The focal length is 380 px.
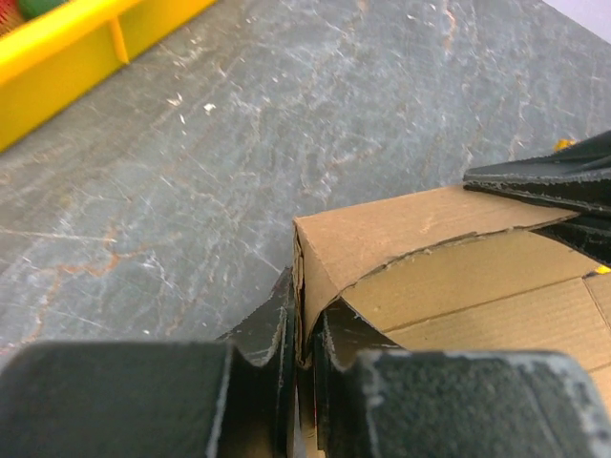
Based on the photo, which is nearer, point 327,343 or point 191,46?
point 327,343

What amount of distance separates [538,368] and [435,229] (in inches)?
3.11

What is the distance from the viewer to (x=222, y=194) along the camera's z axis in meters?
0.244

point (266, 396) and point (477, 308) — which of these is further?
point (477, 308)

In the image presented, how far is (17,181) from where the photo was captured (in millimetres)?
216

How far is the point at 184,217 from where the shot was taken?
0.230 m

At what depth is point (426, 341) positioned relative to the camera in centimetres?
20.0

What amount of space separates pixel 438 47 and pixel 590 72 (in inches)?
8.15

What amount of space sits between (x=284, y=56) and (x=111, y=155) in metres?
0.170

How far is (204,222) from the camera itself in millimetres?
231

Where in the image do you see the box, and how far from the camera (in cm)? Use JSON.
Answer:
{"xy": [382, 239], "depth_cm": 10.8}

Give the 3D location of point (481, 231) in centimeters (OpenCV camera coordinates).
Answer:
(4.8, 0.0, 10.5)

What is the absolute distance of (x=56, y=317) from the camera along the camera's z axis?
0.614 feet

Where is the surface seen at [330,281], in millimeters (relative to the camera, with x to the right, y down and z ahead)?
(5, 13, 95)

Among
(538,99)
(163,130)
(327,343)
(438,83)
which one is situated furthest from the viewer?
(538,99)

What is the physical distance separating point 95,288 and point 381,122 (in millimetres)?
241

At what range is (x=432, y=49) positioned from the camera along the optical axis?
1.269ft

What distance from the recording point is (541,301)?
230 millimetres
